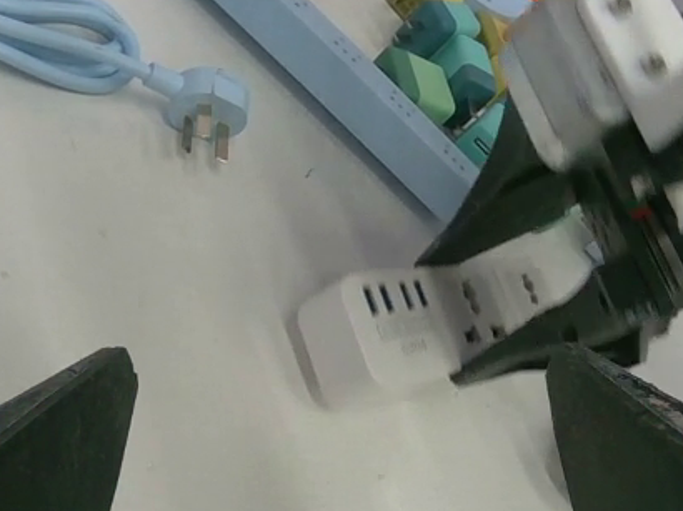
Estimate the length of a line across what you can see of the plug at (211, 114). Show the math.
Physical size ≈ 3.5 cm
Edge pixels: (172, 95), (241, 129)
Size in the image = √((241 − 172)² + (129 − 95)²) = 77 px
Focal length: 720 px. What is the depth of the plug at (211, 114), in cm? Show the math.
Distance from the camera = focal length × physical size ÷ size in the image = 720 × 3.5 ÷ 77 = 32.7 cm
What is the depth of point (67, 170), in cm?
29.6
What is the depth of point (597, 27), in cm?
18.0
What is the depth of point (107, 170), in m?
0.307
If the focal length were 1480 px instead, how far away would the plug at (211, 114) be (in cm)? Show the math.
Distance from the camera = focal length × physical size ÷ size in the image = 1480 × 3.5 ÷ 77 = 67.3 cm
